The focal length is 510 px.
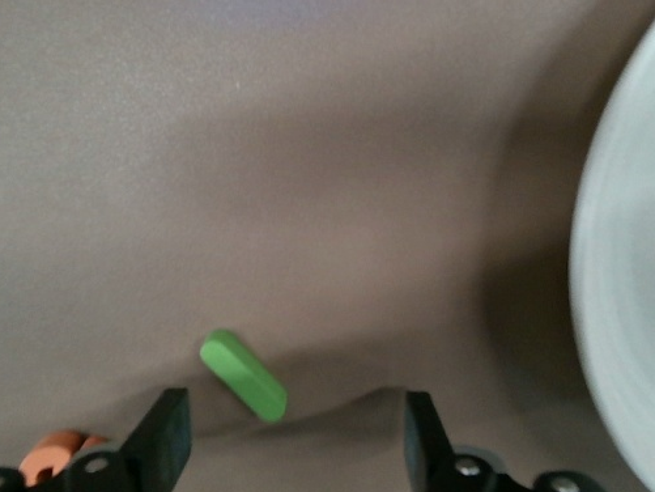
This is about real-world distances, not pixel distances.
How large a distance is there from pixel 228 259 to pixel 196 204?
0.060 feet

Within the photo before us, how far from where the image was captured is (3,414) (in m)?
0.16

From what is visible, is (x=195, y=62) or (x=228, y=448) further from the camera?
(x=228, y=448)

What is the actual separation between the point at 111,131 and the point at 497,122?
10.7cm

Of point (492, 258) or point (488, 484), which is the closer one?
point (488, 484)

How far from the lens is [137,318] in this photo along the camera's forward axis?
15.2 centimetres

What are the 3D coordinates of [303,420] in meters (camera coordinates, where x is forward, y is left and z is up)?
(0.162, 0.007, -0.055)

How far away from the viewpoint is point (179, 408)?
0.15 metres

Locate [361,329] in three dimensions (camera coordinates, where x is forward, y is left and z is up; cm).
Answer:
(15.4, -1.0, -2.5)

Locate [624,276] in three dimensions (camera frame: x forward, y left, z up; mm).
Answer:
(142, -84, -9)

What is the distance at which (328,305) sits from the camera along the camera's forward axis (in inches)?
5.99

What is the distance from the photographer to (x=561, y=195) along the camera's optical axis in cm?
14.4

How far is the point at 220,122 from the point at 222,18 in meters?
0.03

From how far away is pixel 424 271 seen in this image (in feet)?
0.49

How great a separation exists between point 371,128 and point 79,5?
84mm

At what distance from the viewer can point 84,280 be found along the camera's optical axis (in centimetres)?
14.9

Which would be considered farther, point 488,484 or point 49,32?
point 49,32

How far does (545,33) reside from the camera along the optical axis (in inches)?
5.24

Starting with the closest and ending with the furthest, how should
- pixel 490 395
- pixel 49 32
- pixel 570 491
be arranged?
pixel 570 491
pixel 49 32
pixel 490 395

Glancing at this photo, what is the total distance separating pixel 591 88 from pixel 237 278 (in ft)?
0.37

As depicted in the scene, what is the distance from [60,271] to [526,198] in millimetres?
137

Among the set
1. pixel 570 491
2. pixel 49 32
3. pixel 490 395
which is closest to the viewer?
pixel 570 491

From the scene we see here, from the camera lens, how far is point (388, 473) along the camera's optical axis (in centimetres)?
16.7
